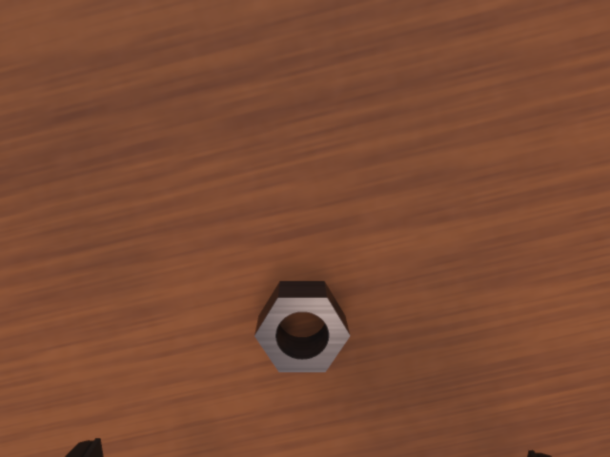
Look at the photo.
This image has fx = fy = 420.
The nut located at <302, 347> lies at roughly 5.5 in from the camera.
The actual distance between point <428, 283> and the nut located at <302, 347> is close to 1.9 in.
Of the two, point <13, 38> and point <587, 426>, the farther is point <587, 426>.
From where the picture was taken, point <49, 455> is about 6.2 in away.
The distance from the camera to point <36, 167> is 5.1 in.
Point <170, 359> lies at roughly 5.8 in from the camera.
The 3D distance between point <36, 167> and point <13, 38> comes to 1.4 in.
The 3D distance between point <170, 359> and point <49, 455> comes to 2.5 in.
